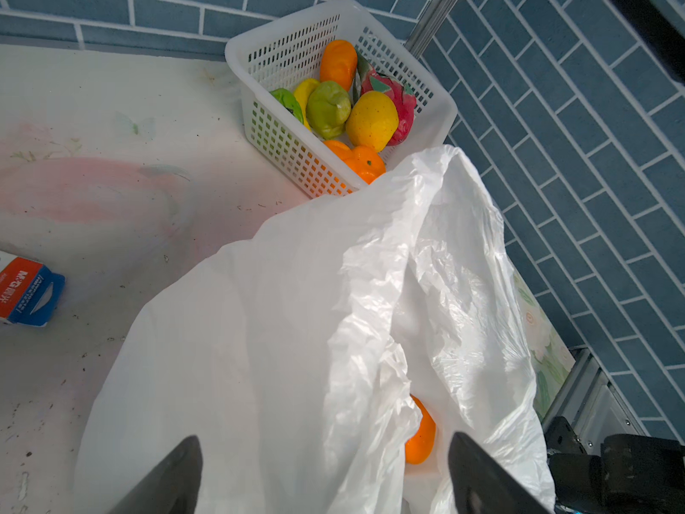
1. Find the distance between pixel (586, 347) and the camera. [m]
0.636 m
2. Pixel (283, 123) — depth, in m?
0.327 m
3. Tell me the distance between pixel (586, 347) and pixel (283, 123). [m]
0.736 m
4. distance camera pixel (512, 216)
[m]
0.669 m
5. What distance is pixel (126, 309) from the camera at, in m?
0.260 m
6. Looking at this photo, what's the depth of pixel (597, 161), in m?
0.547 m
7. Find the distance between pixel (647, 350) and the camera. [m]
0.565 m
